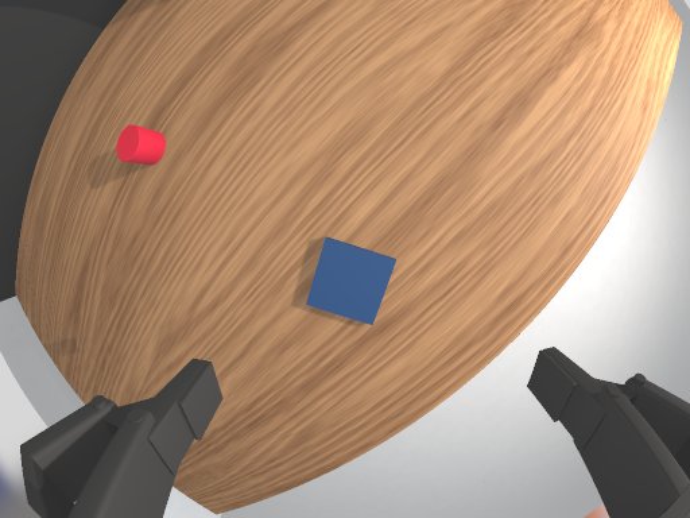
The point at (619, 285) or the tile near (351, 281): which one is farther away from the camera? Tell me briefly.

The point at (619, 285) is the farther one.

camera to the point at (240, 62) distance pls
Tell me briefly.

Approximately 22.3 cm.

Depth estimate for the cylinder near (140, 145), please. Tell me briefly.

20.4 cm.

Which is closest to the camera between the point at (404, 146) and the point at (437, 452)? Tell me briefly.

I'd say the point at (404, 146).

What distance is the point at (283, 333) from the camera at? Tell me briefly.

About 27.7 cm from the camera.

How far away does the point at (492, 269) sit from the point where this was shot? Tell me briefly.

The depth is 25.0 cm.

